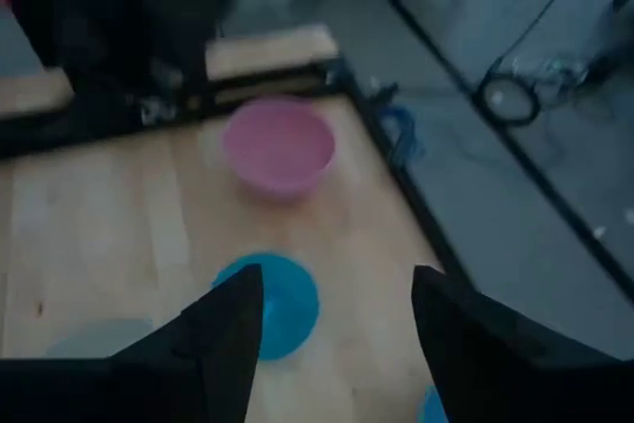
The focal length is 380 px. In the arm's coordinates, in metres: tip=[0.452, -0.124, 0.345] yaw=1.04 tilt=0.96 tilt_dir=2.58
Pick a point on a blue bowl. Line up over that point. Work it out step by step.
Blue bowl: at (291, 300)
Where the gripper would land: (291, 421)
Error right in the image ≈ -0.002 m
Error up in the image ≈ 0.123 m
Image right, in the arm's axes = (cos(yaw), sin(yaw)) = (cos(1.04), sin(1.04)) = (0.506, 0.862)
Image up, in the arm's axes = (-sin(yaw), cos(yaw)) = (-0.862, 0.506)
Move = error right × image right + error up × image up = -0.002 × (0.506, 0.862) + 0.123 × (-0.862, 0.506) = (-0.107, 0.061) m
Goal = tip + move = (0.452, -0.124) + (-0.107, 0.061) = (0.345, -0.063) m
Distance to move = √((-0.107)² + 0.061²) = 0.123 m
Lined up already (within 0.02 m)? 0.123 ≥ 0.02, so no
